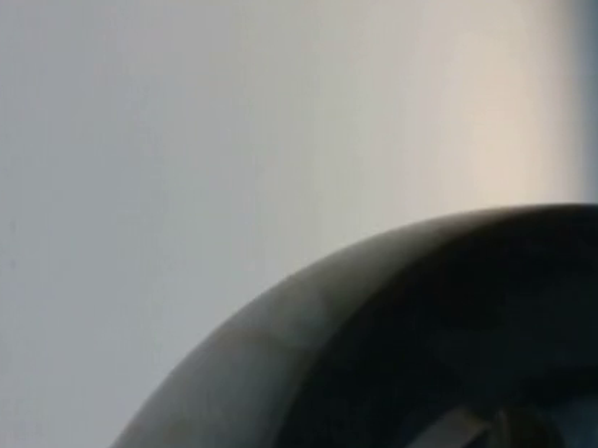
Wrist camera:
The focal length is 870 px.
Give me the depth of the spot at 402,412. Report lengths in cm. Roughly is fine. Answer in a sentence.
The depth is 12cm.
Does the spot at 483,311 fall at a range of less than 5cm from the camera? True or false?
False
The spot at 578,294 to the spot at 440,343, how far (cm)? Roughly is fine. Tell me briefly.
Looks like 2cm.
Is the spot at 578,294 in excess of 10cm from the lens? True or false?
True
